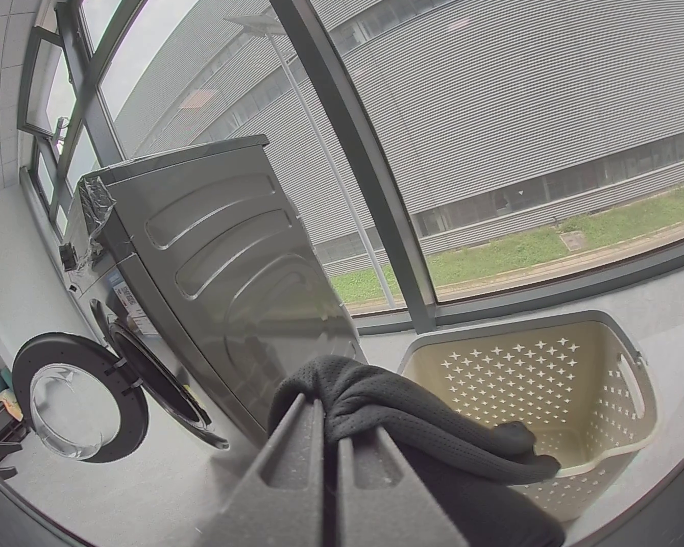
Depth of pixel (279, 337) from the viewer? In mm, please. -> Close to 481 mm.
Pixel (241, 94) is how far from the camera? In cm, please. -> The depth is 84.5 cm.
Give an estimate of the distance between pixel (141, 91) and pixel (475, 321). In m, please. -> I get 1.971 m.
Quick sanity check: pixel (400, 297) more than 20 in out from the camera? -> yep
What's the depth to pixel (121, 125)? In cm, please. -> Estimated at 117.4 cm.
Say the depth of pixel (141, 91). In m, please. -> The camera is 1.000 m from pixel (141, 91).
